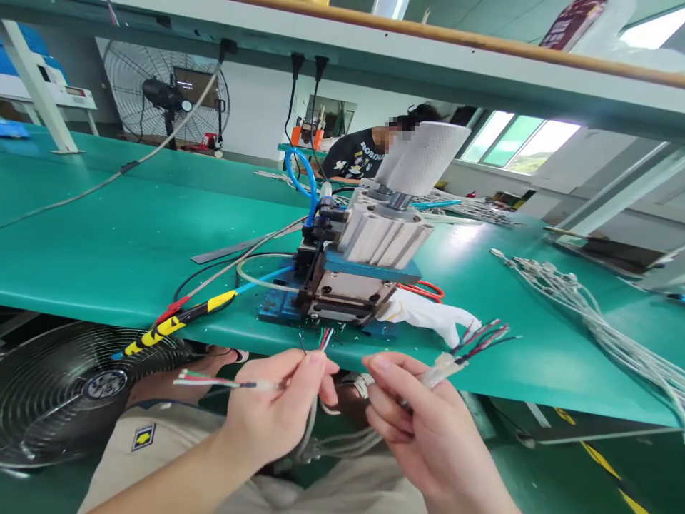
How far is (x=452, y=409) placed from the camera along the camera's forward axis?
0.18 m

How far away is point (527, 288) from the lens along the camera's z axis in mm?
552

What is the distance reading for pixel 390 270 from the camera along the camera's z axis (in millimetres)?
191

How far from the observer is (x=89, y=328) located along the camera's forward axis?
1.546 feet

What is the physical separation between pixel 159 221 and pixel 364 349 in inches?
19.47

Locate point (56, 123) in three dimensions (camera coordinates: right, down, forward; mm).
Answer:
(-909, -570, 590)

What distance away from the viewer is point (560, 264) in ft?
3.10

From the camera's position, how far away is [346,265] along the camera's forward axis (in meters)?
0.18

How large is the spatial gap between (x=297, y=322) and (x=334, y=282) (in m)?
0.11

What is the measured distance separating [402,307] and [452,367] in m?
0.08

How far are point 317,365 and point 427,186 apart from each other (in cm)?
19.7

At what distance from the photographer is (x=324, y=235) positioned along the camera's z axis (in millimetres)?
193

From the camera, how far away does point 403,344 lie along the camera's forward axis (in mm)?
302

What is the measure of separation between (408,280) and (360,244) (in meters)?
0.06

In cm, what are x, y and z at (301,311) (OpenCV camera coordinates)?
(-5.0, 8.5, 26.2)

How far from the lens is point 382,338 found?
0.30m

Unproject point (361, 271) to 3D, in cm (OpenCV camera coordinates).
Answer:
(1.5, 1.6, 19.0)
